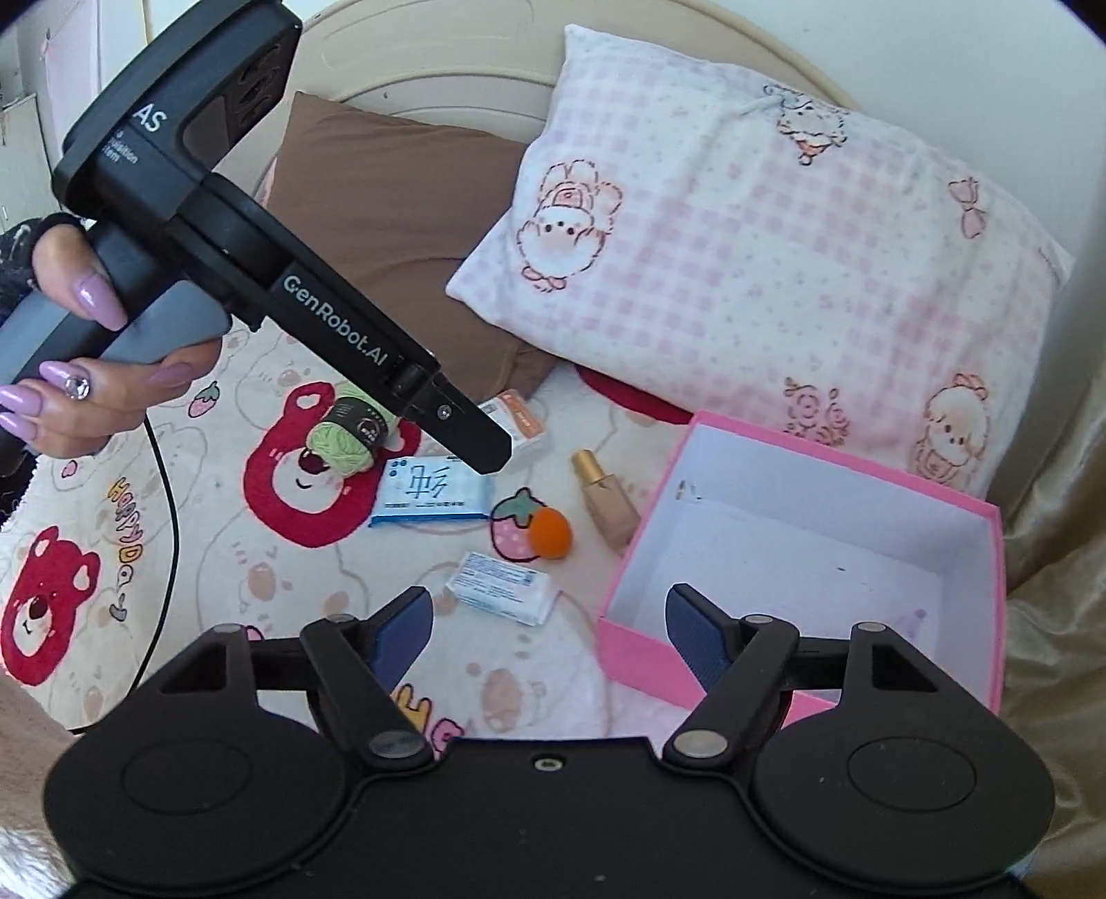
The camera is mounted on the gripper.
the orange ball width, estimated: 39 mm
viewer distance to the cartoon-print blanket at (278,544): 501 mm
